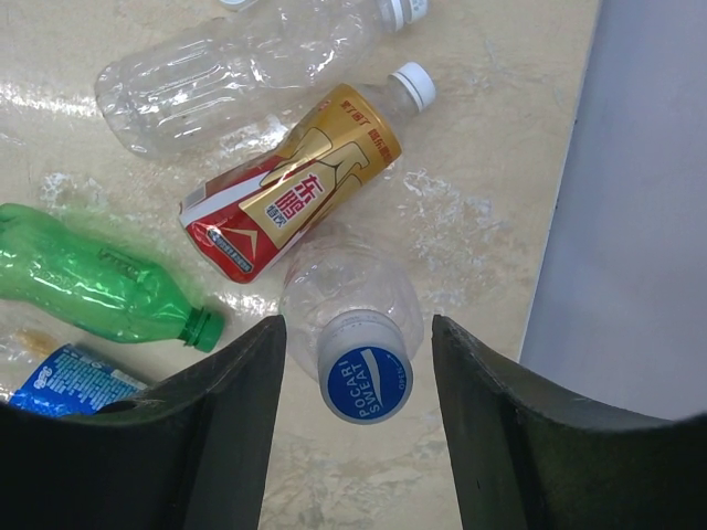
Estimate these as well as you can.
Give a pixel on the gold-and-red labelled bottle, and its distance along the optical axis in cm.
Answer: x=293, y=188, 26cm
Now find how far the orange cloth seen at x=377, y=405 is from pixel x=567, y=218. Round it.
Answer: No orange cloth in view, so I can't say.
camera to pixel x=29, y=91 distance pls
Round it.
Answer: Roughly 30cm from the viewpoint.
